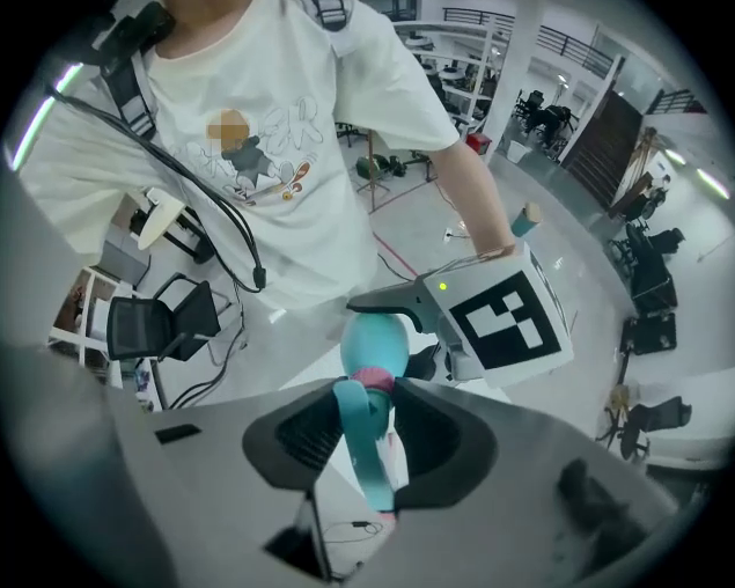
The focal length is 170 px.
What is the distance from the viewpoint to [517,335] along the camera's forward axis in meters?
0.078

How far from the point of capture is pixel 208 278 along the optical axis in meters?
1.756

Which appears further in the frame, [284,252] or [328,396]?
[284,252]

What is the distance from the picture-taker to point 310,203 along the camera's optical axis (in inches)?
10.75

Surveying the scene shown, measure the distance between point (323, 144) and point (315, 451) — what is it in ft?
1.103

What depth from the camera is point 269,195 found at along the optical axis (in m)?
0.222

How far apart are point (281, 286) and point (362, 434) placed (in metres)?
0.379

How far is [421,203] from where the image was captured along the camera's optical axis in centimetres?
183.0

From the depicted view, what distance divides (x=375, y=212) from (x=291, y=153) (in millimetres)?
1772

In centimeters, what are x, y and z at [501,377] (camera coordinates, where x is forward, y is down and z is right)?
(9.1, 5.5, 8.8)

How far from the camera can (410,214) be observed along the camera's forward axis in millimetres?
1777

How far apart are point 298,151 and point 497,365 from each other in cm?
32.4

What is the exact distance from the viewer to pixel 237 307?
159.7 centimetres

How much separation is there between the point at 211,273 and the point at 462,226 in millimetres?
3049

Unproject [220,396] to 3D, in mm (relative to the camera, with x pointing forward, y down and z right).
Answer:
(1313, 1038, -1500)

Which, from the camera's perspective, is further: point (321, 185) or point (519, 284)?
point (321, 185)

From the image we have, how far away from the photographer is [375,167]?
1.890 m

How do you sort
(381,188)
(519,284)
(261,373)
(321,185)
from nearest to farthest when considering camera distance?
(519,284) < (321,185) < (261,373) < (381,188)

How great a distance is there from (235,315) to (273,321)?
51.3 cm

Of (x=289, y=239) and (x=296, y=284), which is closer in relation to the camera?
(x=289, y=239)

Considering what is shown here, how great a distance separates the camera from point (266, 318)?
1.519 metres

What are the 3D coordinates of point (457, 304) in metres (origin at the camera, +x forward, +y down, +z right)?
(0.102, 0.007, 0.056)

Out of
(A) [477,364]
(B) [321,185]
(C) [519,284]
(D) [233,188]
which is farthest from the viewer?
(B) [321,185]
